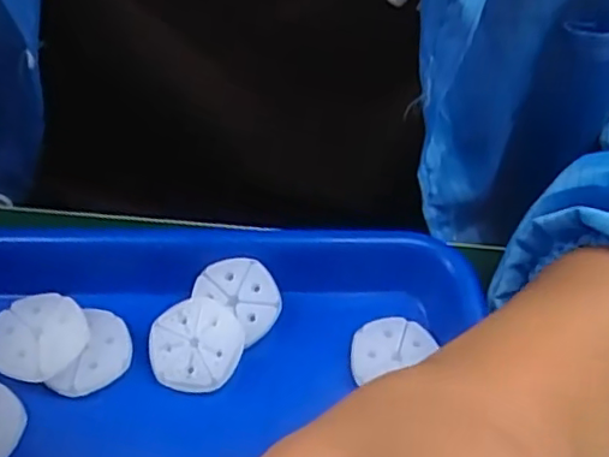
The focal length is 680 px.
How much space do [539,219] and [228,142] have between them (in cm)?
17.0

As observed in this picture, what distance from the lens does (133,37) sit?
0.31m

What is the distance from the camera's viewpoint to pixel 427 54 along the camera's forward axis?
0.27 meters

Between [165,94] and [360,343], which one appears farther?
[165,94]

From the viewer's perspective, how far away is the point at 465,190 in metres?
0.34

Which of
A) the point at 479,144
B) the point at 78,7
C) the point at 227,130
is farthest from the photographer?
the point at 227,130

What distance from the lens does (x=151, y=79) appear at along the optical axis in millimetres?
327

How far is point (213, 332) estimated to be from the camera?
11.08 inches

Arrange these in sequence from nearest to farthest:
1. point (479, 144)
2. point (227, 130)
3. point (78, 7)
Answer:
point (78, 7)
point (479, 144)
point (227, 130)

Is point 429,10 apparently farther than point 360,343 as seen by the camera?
No

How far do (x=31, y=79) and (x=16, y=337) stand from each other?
0.12 m

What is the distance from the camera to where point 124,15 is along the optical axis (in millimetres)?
299

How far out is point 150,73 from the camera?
1.063 ft

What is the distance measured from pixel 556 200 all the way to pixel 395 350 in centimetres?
9.0

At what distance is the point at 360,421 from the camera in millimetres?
183

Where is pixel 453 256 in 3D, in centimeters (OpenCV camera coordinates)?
(6.6, 1.2, 30.0)

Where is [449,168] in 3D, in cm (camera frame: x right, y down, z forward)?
(7.0, -2.9, 32.6)

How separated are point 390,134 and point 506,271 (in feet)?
0.34

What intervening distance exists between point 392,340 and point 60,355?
0.450 ft

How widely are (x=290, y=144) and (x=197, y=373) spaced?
0.459ft

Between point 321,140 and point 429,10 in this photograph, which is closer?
point 429,10

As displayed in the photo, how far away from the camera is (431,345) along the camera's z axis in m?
0.29

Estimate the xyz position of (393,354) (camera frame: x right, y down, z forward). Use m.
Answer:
(0.038, 0.054, 0.290)
